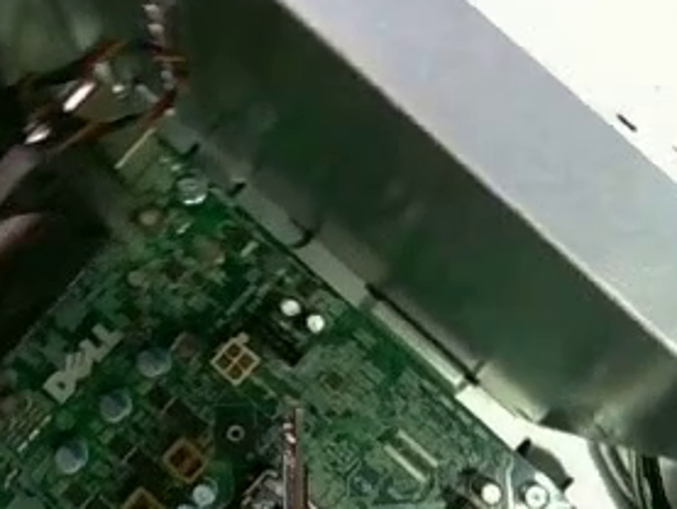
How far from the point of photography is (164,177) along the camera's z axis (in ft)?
0.914

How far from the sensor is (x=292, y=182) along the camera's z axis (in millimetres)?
247

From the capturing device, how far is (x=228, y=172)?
28.6cm

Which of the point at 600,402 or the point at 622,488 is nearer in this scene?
the point at 600,402

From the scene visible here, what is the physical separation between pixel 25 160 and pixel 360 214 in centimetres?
10.0

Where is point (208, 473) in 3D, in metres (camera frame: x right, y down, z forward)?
(-0.037, 0.062, 0.271)

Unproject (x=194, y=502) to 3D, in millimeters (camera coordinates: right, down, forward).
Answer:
(-41, 70, 268)

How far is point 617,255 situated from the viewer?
0.472ft

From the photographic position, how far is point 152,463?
27.0 cm

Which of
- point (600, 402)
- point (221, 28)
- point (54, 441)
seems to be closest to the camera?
point (221, 28)

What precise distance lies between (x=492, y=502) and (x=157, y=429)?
0.324ft

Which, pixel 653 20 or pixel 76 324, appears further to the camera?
pixel 76 324

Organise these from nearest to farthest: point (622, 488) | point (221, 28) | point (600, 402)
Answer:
point (221, 28), point (600, 402), point (622, 488)

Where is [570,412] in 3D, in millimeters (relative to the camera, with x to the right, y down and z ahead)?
(54, 37, 229)

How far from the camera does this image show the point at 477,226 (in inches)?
6.39

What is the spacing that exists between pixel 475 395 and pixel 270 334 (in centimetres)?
6.5

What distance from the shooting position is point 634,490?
295 mm

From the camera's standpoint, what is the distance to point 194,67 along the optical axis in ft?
0.708

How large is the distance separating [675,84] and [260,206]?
158mm

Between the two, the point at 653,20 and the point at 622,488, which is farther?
the point at 622,488

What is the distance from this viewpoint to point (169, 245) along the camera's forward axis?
0.277 m

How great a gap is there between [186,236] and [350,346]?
0.057 m

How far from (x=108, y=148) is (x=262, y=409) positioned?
86 millimetres
